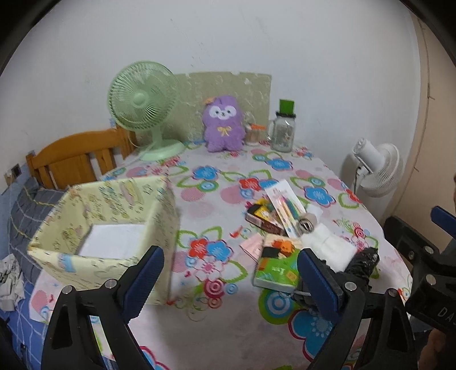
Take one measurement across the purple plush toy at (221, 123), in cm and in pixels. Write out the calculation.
True size ≈ 12.6 cm
Opposite edges: (204, 126), (241, 121)
Size in the image = sqrt((241 - 204)^2 + (126 - 121)^2) = 37 px
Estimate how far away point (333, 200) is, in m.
0.359
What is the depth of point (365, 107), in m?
0.587
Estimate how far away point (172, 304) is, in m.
0.181
